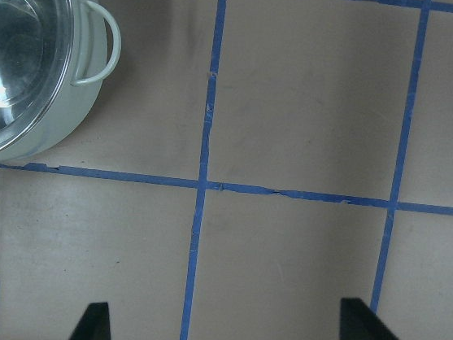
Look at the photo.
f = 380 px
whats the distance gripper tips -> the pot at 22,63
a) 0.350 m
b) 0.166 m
a)
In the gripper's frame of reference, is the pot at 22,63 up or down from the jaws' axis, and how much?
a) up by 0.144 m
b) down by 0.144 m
a)
